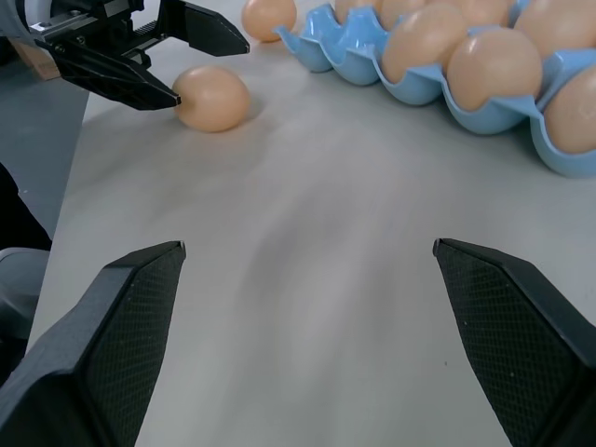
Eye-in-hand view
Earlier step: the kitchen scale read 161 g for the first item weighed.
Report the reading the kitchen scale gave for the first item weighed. 161 g
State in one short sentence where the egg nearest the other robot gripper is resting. It is on the pale tabletop, next to the blue egg tray.
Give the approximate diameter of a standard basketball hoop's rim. About 46 cm (18 inches)
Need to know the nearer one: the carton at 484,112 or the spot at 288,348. The spot at 288,348.
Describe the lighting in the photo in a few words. Soft and even, with faint shadows
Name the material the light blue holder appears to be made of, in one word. Plastic
